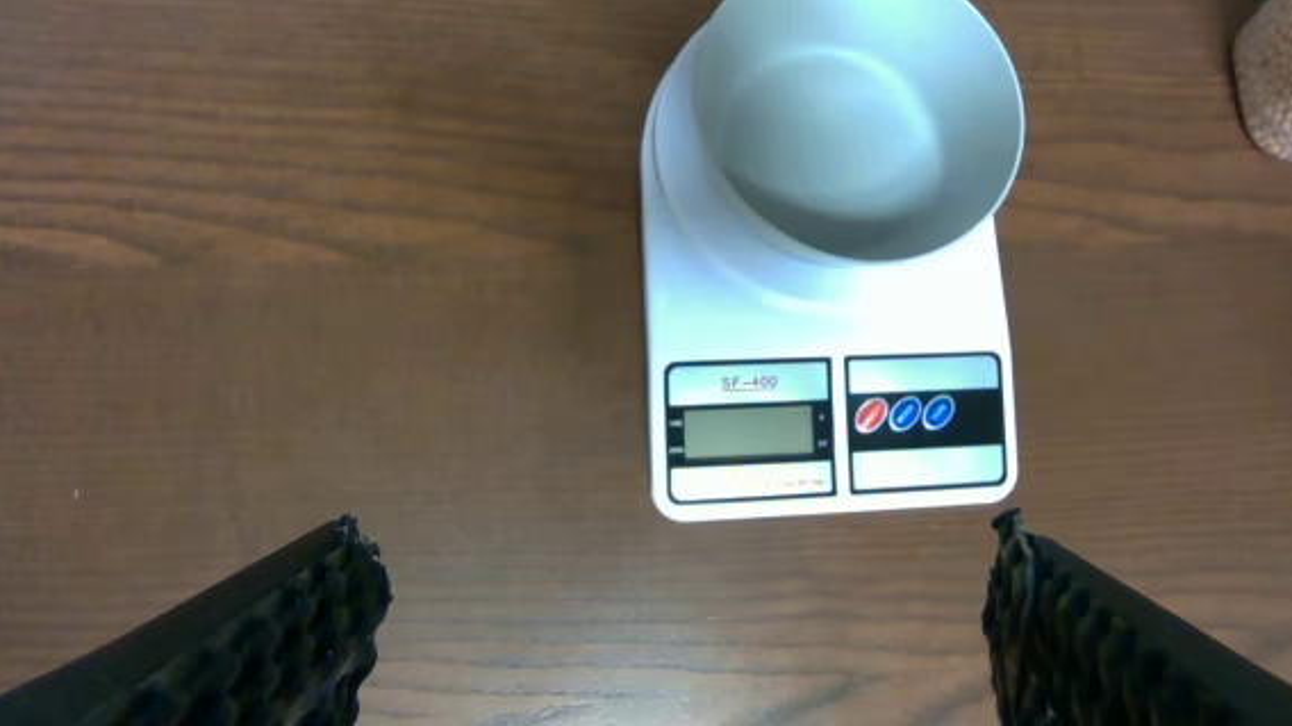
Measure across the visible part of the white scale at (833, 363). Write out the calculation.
Real span ≈ 14.9 cm
Edge pixels: (647, 278), (997, 260)
Span in pixels = √((997 − 647)² + (278 − 260)²) = 350 px
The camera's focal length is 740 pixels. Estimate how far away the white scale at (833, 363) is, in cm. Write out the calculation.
Depth = focal length × real span ÷ span in pixels = 740 × 14.9 ÷ 350 = 31.5 cm
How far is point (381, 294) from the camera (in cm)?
30.5
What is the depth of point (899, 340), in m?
0.30
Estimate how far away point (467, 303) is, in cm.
30.8
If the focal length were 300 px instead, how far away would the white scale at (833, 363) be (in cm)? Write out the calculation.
Depth = focal length × real span ÷ span in pixels = 300 × 14.9 ÷ 350 = 12.8 cm
